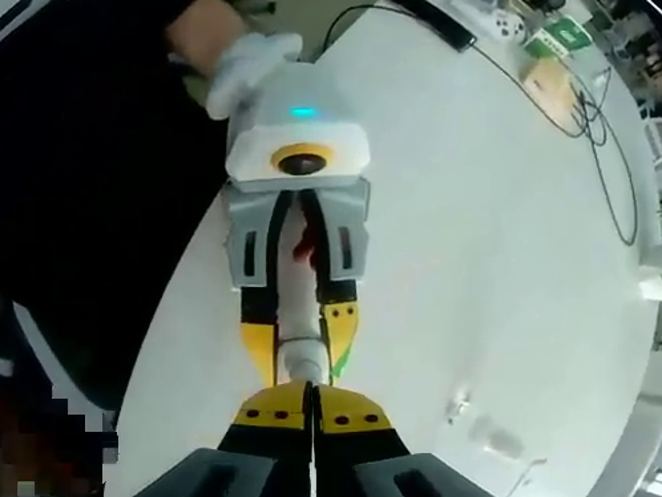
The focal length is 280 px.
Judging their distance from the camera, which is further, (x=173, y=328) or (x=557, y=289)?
(x=557, y=289)

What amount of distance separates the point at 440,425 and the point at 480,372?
0.074 metres

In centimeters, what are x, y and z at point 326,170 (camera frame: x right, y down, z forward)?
(-0.2, -3.8, 13.7)

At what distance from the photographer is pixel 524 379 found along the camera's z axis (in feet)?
0.910

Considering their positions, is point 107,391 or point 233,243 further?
point 107,391

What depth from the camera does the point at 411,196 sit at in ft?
0.887

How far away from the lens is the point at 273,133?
104 mm

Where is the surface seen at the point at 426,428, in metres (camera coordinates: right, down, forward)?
(0.104, 0.193, 0.247)

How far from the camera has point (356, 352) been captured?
0.244 meters

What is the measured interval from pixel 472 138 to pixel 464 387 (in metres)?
0.290

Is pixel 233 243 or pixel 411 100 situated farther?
pixel 411 100

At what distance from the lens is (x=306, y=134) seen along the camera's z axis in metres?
0.107

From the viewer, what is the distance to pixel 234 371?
8.71 inches

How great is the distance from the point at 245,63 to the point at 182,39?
0.239 metres

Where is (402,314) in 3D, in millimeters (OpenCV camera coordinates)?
(67, 62, 256)

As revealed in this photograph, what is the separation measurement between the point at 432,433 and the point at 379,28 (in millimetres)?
507

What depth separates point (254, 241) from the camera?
0.161 metres

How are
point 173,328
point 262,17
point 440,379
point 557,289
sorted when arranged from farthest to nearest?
point 262,17 → point 557,289 → point 440,379 → point 173,328

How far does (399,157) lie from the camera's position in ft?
0.894

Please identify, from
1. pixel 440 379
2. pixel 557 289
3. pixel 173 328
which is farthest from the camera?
pixel 557 289

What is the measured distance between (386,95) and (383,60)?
0.059 meters

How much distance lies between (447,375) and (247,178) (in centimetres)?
26.4

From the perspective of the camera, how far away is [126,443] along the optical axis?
0.186m
